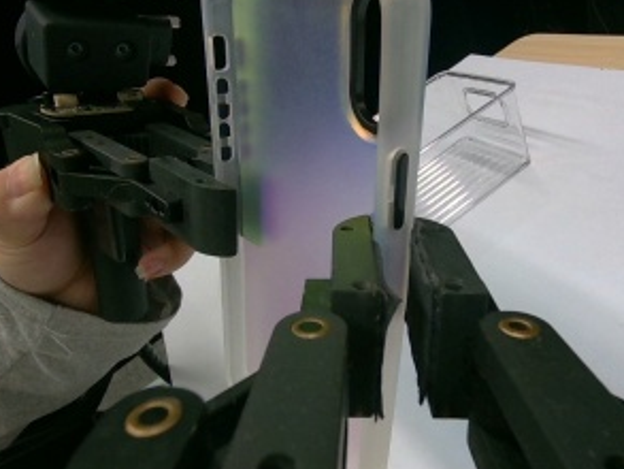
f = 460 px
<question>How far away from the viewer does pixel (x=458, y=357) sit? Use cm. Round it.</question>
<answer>approximately 7 centimetres</answer>
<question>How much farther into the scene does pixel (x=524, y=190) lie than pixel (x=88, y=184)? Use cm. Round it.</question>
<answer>approximately 18 centimetres</answer>
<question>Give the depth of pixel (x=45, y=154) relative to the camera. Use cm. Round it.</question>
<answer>approximately 19 centimetres</answer>
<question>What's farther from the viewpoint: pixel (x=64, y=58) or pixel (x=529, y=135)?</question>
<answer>pixel (x=529, y=135)</answer>
